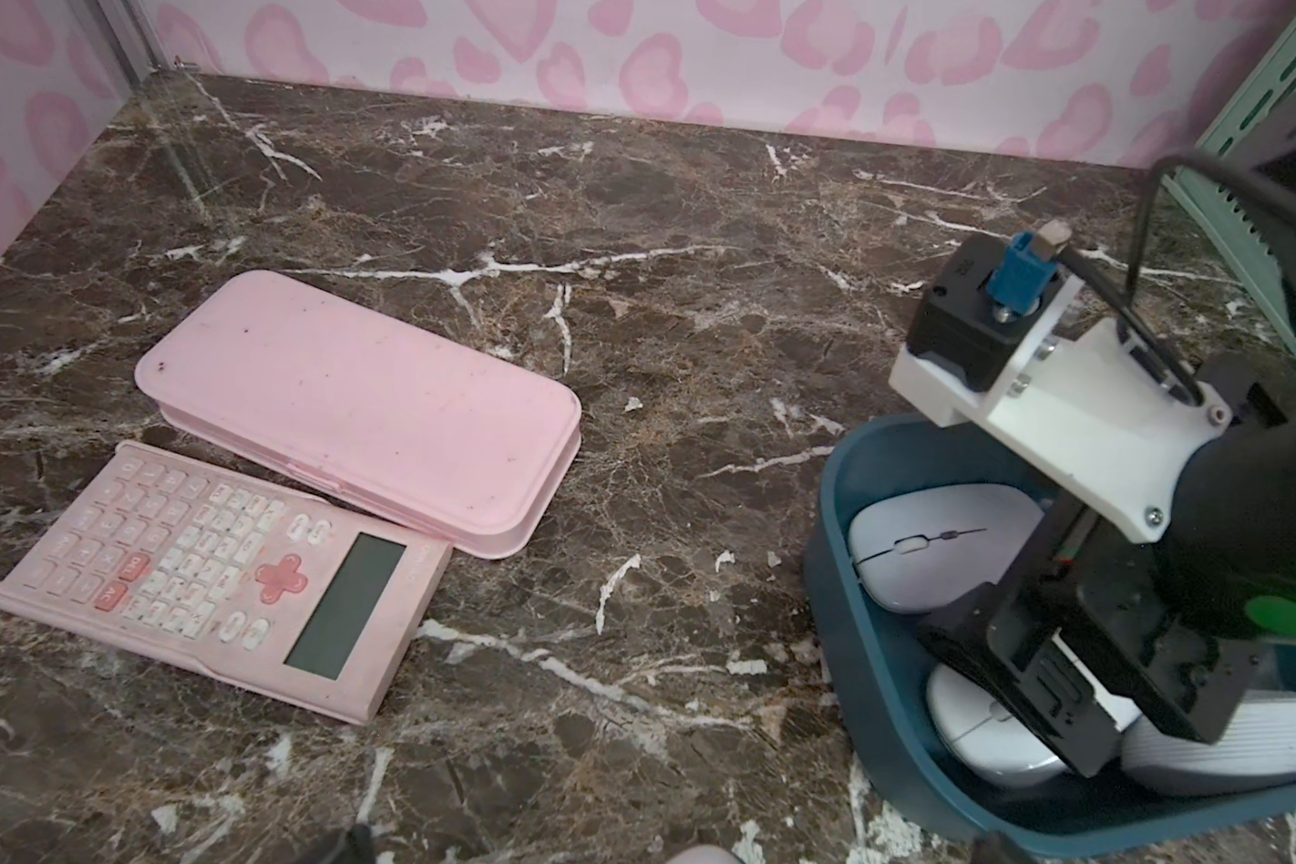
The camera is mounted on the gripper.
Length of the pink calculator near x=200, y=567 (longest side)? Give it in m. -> 0.161 meters
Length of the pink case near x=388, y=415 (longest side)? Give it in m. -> 0.204 meters
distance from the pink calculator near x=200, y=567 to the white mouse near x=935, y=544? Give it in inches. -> 12.6 inches
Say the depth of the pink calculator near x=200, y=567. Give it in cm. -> 25.5 centimeters
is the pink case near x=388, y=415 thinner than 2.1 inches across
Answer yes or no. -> no
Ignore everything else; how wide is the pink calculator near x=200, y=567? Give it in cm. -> 8.2 centimeters
